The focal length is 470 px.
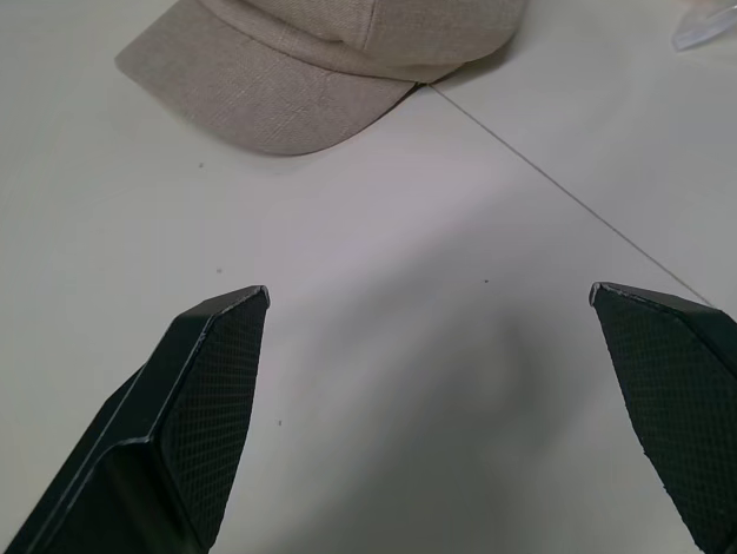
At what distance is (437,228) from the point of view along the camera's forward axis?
218mm

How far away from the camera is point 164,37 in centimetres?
25.7

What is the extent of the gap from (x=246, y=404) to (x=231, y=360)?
0.040 ft

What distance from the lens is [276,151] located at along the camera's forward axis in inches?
8.88

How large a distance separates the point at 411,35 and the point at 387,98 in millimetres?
42

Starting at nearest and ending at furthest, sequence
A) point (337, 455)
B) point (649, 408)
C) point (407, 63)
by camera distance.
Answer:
point (649, 408) → point (337, 455) → point (407, 63)

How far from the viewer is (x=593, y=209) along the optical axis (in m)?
0.222

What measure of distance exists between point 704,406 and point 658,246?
0.170 metres

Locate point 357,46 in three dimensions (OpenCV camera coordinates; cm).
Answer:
(-0.5, -10.0, 19.9)

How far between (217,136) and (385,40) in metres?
0.099

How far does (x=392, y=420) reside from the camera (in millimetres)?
169

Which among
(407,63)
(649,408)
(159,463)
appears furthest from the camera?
(407,63)

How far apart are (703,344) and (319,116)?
7.89 inches

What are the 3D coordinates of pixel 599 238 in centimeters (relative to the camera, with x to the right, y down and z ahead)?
(11.0, -1.8, 22.2)

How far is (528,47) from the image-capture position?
0.265m

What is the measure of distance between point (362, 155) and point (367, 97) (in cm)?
3.0

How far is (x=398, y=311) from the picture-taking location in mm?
193

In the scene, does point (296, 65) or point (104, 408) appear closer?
point (104, 408)

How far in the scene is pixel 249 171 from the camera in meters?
0.229

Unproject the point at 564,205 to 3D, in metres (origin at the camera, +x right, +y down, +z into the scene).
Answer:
(0.097, -0.036, 0.232)

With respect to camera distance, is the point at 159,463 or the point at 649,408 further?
the point at 649,408

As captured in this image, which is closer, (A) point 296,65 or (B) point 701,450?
(B) point 701,450

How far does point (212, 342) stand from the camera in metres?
0.073
